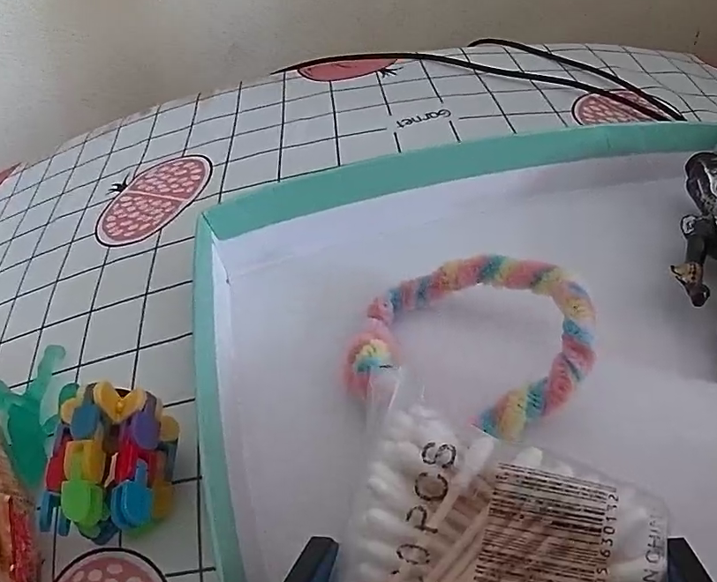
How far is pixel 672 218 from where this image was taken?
0.20 metres

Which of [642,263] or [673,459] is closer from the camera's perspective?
[673,459]

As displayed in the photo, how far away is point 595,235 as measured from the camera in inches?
7.74

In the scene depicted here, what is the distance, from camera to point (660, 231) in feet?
0.64

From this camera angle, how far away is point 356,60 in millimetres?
337

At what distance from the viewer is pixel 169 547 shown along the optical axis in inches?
5.64

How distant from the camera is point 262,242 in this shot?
203 millimetres

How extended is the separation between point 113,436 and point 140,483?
1.7cm

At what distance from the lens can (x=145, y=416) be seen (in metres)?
0.14

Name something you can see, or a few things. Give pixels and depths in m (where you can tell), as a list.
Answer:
- rainbow hair tie (488, 331)
- teal-rimmed tray (453, 165): 0.197 m

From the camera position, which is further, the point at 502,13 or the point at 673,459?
the point at 502,13

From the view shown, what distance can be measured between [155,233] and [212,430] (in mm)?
134

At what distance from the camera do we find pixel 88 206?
275 millimetres

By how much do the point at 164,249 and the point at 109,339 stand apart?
49 mm

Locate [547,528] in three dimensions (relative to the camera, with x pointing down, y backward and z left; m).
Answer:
(0.045, -0.091, -0.035)

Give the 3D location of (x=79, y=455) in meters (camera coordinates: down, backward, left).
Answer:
(0.038, -0.125, 0.076)

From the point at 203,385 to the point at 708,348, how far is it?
16.1 cm

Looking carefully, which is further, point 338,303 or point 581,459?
point 338,303
